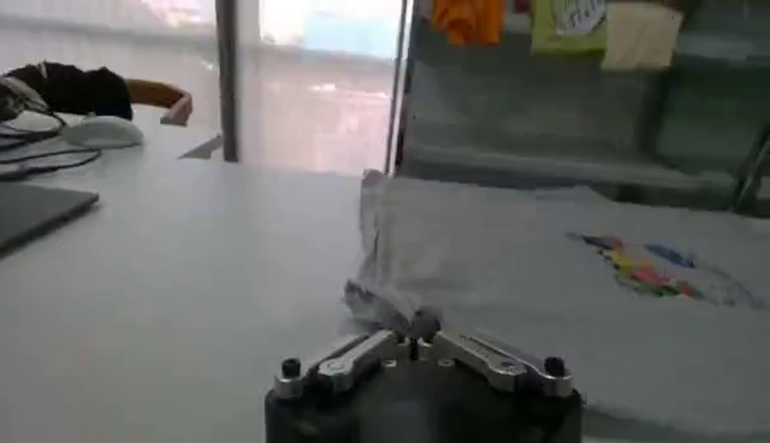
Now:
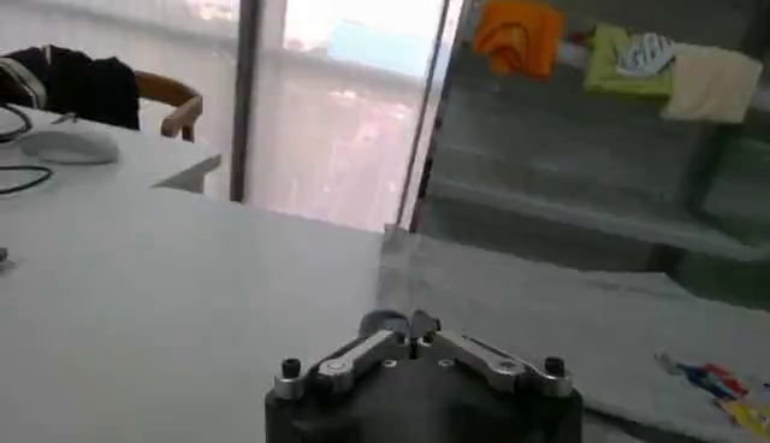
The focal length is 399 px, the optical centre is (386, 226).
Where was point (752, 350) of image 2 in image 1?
[643, 229]
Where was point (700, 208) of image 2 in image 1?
[656, 152]
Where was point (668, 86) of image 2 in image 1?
[602, 41]
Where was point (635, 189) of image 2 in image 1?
[595, 140]
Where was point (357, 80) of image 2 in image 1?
[332, 66]
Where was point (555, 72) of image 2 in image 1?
[503, 40]
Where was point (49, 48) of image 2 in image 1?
[44, 65]
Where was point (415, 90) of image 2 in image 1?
[387, 69]
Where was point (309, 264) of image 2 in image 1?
[307, 196]
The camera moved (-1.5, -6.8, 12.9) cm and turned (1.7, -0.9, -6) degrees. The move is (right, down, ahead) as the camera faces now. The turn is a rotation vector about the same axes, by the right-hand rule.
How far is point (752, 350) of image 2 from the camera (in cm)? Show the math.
Match in image 1: (643, 229)
Lens distortion: small
With the camera's turn undone = (643, 229) rotated by (-1.7, 0.9, 6) degrees = (650, 268)
Shift in x = 650 - 752 = -102 px
Pixels from centre = 650 - 386 = 264 px
Depth = (focal length * move right - pixels from centre * move ahead) / shift = (399 * (-1.5) - 264 * 12.9) / (-102) = (-598.5 - 3405.6) / (-102) = -4004.1 / (-102) = 39.3 cm
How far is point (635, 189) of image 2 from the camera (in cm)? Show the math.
Match in image 1: (595, 140)
Lens distortion: small
With the camera's turn undone = (595, 140) rotated by (-1.7, 0.9, 6) degrees = (609, 174)
Shift in x = 609 - 635 = -26 px
Pixels from centre = 609 - 386 = 223 px
Depth = (focal length * move right - pixels from centre * move ahead) / shift = (399 * (-1.5) - 223 * 12.9) / (-26) = (-598.5 - 2876.7) / (-26) = -3475.2 / (-26) = 133.7 cm
